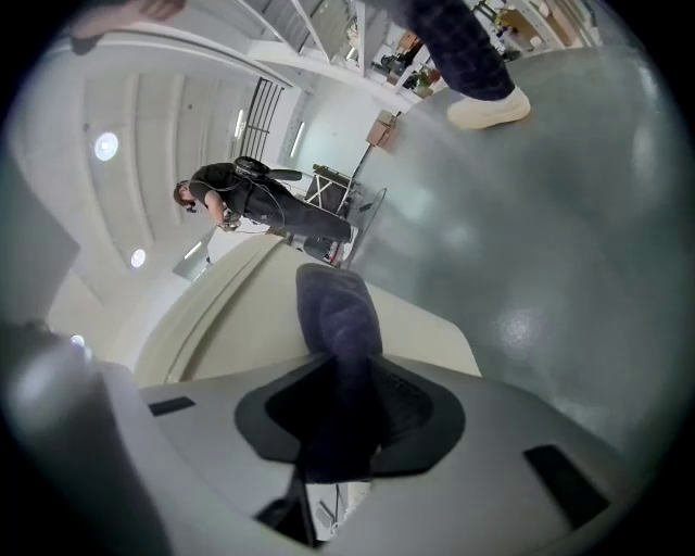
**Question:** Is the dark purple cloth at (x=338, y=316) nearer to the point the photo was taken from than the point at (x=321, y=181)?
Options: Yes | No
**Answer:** Yes

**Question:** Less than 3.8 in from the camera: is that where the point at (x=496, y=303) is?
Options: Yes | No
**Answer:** No

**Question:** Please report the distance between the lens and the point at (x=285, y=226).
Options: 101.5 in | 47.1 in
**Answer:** 47.1 in

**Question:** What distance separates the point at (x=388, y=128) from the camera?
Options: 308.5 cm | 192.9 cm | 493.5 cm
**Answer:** 192.9 cm

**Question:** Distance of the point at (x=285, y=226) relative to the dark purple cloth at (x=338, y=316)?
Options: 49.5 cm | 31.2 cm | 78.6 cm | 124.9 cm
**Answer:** 124.9 cm

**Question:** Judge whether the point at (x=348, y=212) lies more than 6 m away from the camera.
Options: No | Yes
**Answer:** No

